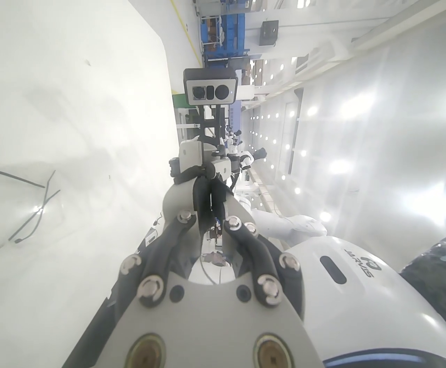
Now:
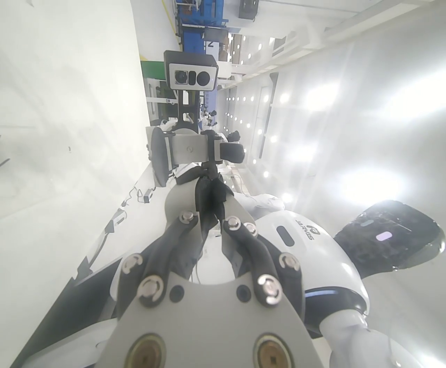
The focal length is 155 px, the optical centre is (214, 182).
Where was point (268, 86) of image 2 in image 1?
[293, 102]
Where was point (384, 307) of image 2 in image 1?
out of view
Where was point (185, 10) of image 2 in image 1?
[211, 48]
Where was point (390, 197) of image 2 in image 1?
out of view
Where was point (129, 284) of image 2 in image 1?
on the gripper
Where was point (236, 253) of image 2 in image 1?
on the gripper
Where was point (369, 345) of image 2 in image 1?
out of view
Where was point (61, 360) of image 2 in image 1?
out of view
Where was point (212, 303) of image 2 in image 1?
on the gripper
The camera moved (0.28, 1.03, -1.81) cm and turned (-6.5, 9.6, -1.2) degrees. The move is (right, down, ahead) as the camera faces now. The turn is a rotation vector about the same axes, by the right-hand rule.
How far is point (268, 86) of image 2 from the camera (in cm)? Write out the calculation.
In image 1: (293, 102)
Lens distortion: small
Without the rotation = (293, 102) rotated by (6.5, -9.6, 1.2) degrees = (268, 86)
Parallax in x = 268 - 268 = 0 px, too small to triangulate
Depth ~ 538.0 cm
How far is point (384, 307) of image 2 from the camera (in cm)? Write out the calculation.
In image 1: out of view, so can't triangulate
Depth ~ 233.6 cm
